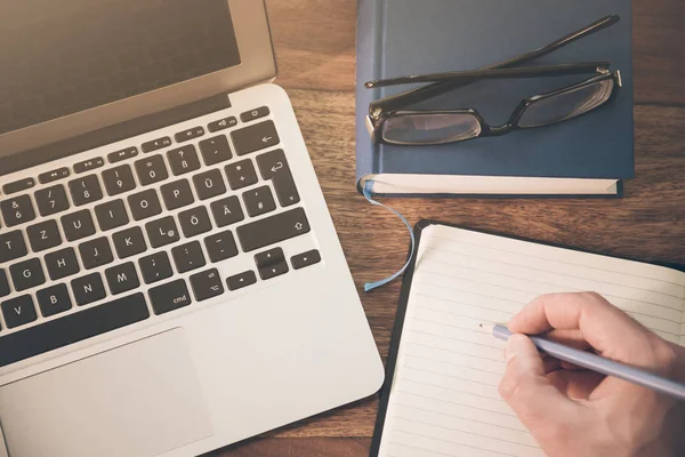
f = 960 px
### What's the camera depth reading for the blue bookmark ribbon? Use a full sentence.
The range from the camera to the blue bookmark ribbon is 0.554 m.

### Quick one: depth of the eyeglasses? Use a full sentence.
The eyeglasses appears at a camera distance of 0.524 m.

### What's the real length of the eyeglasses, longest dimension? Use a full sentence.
Based on the photo, the length of the eyeglasses is estimated at 0.140 m.

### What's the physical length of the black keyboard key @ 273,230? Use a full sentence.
Tip to tip, the black keyboard key @ 273,230 measures about 0.038 m.

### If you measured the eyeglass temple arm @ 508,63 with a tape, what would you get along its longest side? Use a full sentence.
Physically, the eyeglass temple arm @ 508,63 is about 0.142 m in length.

